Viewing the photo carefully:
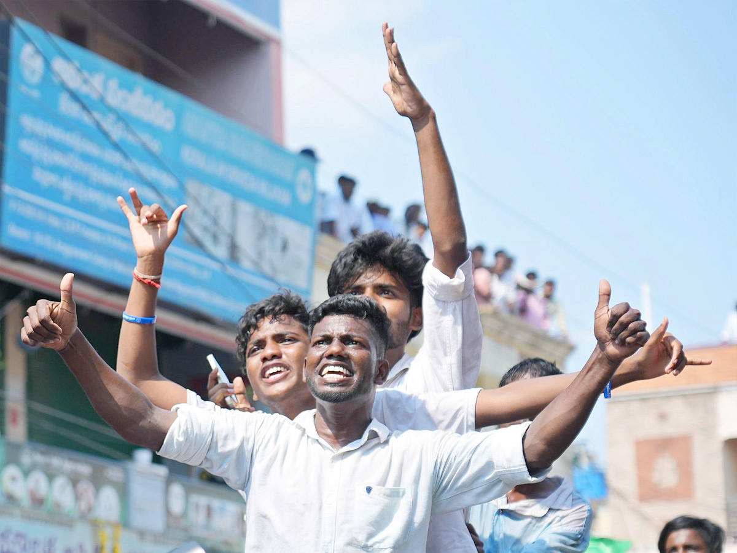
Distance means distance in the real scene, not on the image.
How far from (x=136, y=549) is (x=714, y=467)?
16.0m

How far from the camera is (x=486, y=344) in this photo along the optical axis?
19.3m

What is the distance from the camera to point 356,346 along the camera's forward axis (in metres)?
3.48

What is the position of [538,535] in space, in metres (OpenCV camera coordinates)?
(0.55, 0.84, 4.22)

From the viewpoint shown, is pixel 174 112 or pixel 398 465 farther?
pixel 174 112

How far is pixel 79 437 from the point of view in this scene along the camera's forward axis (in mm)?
13688

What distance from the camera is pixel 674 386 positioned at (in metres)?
26.7

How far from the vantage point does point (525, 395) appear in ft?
11.9

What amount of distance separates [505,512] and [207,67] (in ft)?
42.9

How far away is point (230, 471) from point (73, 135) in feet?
31.6

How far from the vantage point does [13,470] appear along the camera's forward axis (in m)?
10.8

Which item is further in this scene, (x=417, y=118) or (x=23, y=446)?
(x=23, y=446)

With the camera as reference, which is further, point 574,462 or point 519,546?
point 574,462

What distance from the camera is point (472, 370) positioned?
4.09 m

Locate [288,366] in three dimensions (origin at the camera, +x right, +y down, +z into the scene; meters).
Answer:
(-0.25, 0.28, 4.09)

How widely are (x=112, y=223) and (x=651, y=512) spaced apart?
52.6 feet

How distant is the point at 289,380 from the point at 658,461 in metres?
23.2

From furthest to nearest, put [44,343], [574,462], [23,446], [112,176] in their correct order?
[574,462]
[112,176]
[23,446]
[44,343]

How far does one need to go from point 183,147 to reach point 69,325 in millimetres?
10903

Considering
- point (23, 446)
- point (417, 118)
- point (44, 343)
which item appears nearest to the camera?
point (44, 343)

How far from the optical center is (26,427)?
42.7 feet

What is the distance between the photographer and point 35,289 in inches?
506

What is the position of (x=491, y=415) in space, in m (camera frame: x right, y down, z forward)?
(0.34, 0.39, 3.66)
